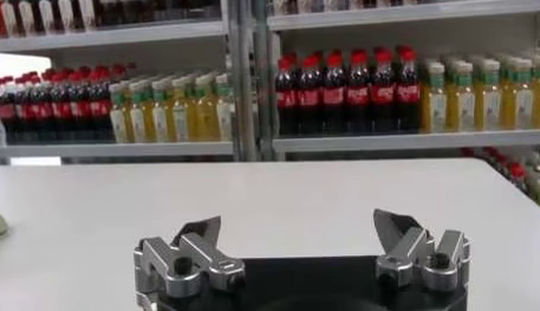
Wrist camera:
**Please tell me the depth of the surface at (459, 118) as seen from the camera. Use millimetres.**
1057 millimeters

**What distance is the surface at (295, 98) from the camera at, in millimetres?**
1151 millimeters

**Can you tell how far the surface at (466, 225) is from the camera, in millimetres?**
461 millimeters

